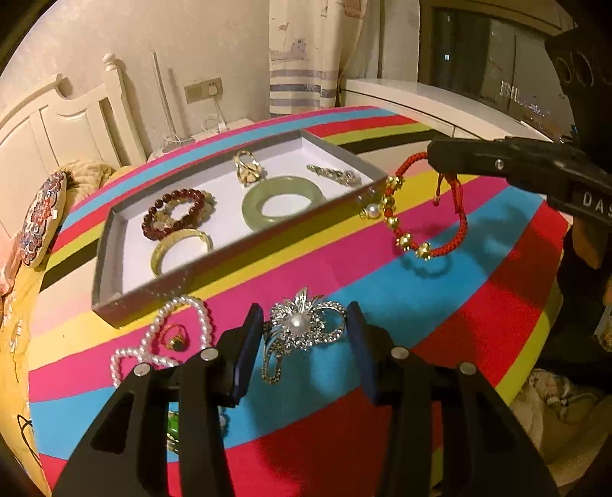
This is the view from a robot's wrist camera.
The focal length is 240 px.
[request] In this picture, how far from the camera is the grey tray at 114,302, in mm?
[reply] 132 mm
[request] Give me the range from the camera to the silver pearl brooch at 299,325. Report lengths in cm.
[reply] 11.3 cm
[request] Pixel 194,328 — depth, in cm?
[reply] 15.2 cm
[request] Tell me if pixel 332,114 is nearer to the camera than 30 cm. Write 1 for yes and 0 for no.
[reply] 0
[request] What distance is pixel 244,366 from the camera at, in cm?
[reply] 7.8 cm
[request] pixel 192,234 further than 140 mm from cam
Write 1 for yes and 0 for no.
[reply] 1
